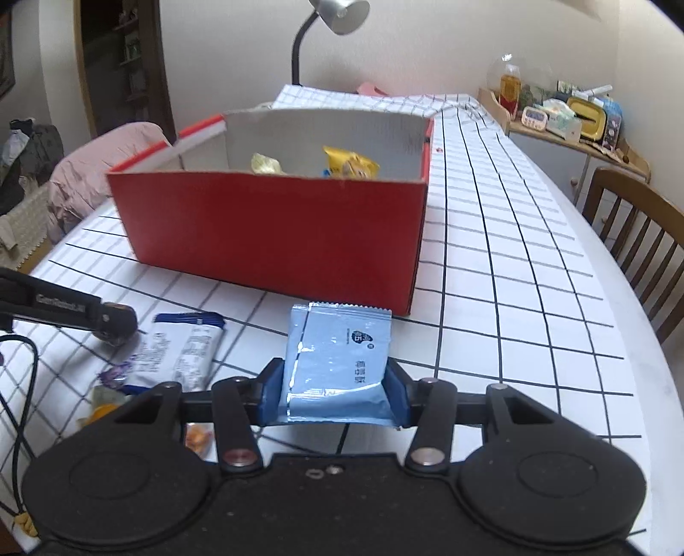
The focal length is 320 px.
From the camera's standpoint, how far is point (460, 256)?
291 millimetres

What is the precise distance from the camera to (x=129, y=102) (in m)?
2.46

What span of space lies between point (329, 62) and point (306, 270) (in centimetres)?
107.3

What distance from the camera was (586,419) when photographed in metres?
0.16

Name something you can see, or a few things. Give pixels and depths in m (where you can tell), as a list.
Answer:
- red box [274, 231]: 0.209 m
- wooden chair [641, 231]
- light-blue sachet [338, 364]: 0.138 m

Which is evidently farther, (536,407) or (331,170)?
(331,170)

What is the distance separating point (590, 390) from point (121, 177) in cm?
41.2

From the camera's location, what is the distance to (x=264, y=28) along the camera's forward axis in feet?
2.77

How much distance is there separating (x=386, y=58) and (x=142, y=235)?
105.2 centimetres

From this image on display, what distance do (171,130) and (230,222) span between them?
2.77 m

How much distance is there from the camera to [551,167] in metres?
0.72

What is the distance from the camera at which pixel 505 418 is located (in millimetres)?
69

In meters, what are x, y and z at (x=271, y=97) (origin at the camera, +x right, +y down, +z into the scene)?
(-0.248, -0.735, 1.033)

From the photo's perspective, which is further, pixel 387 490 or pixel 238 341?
pixel 238 341

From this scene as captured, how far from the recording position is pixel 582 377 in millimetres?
182

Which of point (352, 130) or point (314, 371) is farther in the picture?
point (352, 130)

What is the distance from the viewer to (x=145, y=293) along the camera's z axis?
25.8cm

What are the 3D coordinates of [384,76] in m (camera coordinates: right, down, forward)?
(0.168, -0.761, 0.935)
